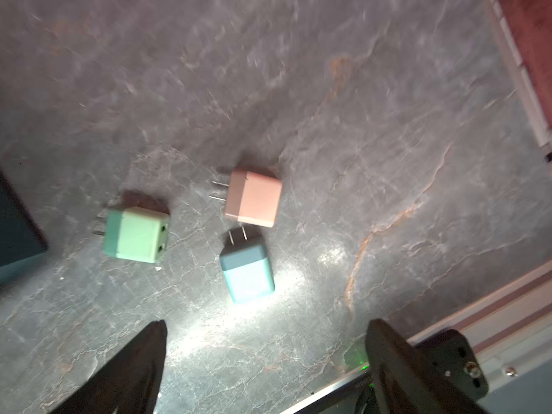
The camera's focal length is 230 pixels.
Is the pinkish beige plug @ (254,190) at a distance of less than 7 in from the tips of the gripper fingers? Yes
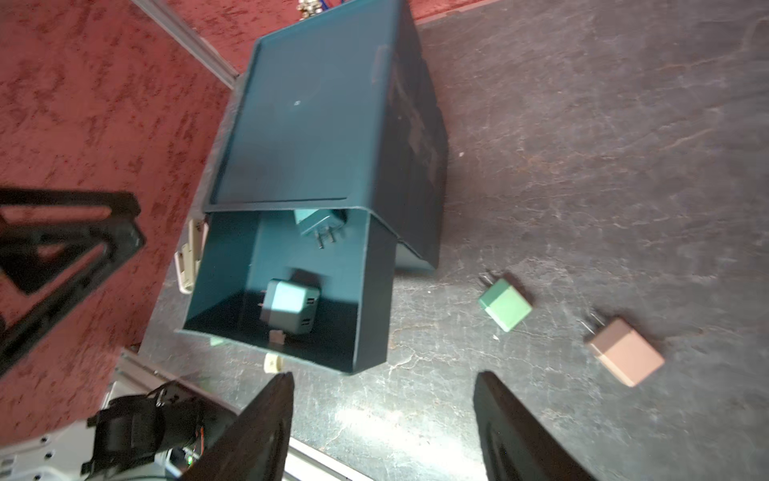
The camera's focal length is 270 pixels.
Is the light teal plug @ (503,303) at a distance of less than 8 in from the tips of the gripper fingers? No
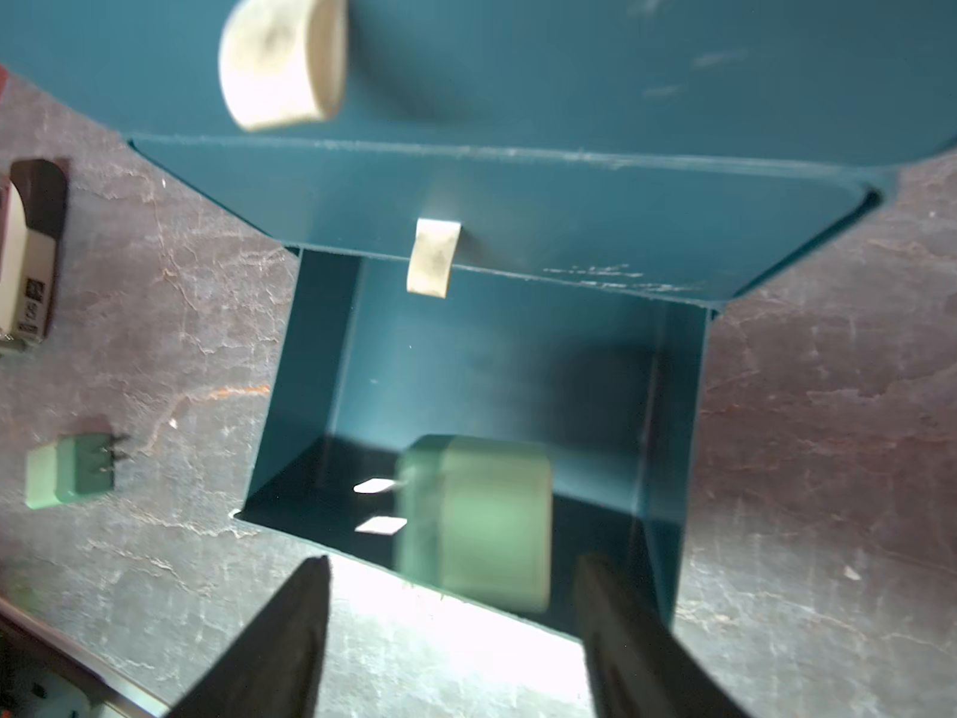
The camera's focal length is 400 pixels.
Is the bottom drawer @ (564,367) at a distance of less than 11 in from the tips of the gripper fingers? Yes
